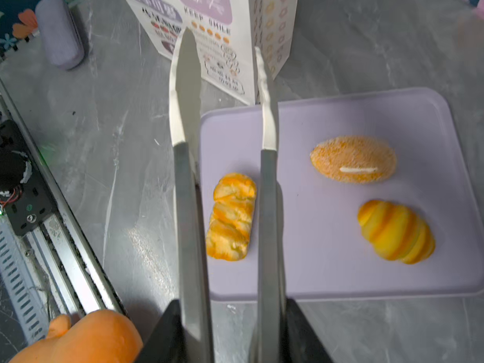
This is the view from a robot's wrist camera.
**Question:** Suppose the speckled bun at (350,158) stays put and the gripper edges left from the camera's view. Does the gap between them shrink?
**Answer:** no

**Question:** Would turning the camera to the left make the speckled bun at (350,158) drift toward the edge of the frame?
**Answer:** yes

